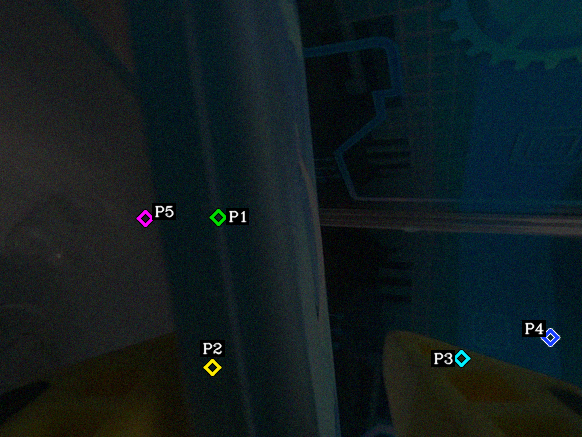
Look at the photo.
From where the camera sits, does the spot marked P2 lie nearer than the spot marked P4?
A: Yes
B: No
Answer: A
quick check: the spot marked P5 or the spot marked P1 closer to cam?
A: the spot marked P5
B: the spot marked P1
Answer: B
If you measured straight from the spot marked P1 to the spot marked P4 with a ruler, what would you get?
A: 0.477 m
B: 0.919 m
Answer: B
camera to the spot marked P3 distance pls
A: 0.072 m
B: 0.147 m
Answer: A
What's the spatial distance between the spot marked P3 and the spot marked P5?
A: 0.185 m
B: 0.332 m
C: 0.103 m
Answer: B
